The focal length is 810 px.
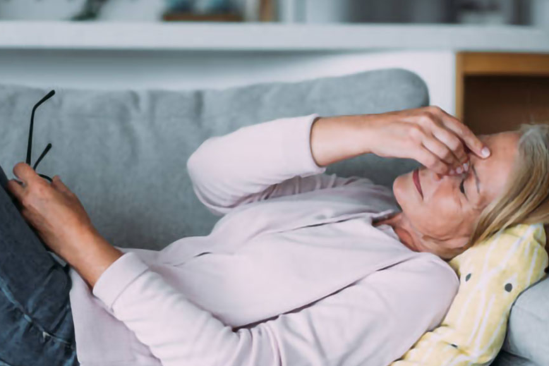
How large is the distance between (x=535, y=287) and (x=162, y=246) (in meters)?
0.77

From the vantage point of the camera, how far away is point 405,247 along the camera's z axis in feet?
4.43

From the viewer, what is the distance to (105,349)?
1201 millimetres

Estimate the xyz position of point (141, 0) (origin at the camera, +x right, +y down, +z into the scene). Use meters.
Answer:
(-0.55, -0.76, 3.42)

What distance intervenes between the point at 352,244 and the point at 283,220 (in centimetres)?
14

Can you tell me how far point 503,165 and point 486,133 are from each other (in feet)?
3.80

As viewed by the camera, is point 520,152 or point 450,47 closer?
point 520,152

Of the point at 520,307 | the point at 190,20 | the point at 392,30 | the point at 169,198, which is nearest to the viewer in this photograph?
the point at 520,307

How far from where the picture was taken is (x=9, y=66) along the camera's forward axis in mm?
2216

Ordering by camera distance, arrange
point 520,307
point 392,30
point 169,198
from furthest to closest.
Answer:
point 392,30, point 169,198, point 520,307

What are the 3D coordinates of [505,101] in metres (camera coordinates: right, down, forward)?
(0.69, -0.24, 2.41)

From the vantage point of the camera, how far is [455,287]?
4.18ft

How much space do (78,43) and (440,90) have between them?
3.07ft

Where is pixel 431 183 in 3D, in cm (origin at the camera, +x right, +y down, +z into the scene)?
(26, 0, 135)

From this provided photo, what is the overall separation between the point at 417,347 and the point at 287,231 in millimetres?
301

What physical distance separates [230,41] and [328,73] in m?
0.30

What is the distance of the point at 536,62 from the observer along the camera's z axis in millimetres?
2178

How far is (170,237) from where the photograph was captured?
166cm

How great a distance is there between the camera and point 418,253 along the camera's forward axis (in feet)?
4.31

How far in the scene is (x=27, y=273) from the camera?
3.87 feet

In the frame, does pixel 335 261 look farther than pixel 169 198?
No

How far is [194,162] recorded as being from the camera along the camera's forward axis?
1.56 meters
